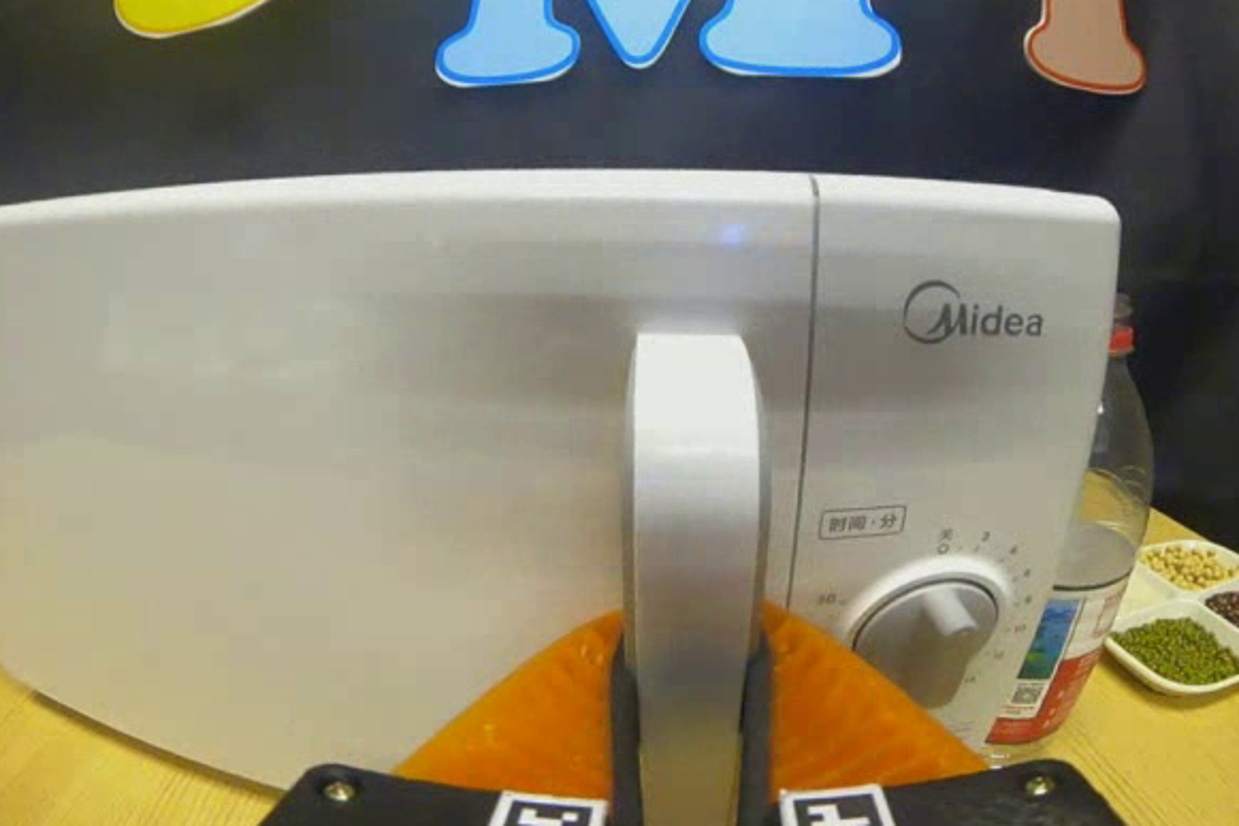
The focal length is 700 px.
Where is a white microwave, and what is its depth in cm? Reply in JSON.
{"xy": [331, 438], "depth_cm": 13.1}
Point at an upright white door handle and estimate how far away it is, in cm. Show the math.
Position in the image: (692, 502)
Edges: (623, 590), (758, 590)
Apparent size = 758 − 623 = 135 px
Real size ≈ 2.2 cm
Distance from the camera = focal length × real size ÷ apparent size = 700 × 2.2 ÷ 135 = 11.4 cm
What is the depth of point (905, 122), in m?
0.50
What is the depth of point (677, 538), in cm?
10.6
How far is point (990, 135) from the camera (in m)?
0.51
